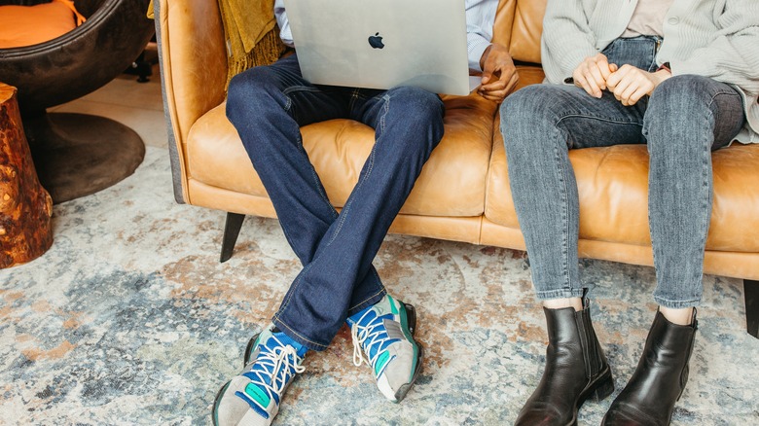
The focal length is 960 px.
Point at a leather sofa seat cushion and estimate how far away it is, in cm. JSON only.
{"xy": [350, 154], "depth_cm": 219.7}
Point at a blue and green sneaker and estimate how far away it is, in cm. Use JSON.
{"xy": [387, 345], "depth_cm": 199.9}
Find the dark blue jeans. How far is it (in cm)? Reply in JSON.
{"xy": [306, 195], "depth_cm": 206.8}
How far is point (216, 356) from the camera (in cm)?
209.9
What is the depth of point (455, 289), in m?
2.33
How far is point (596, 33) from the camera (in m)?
2.23
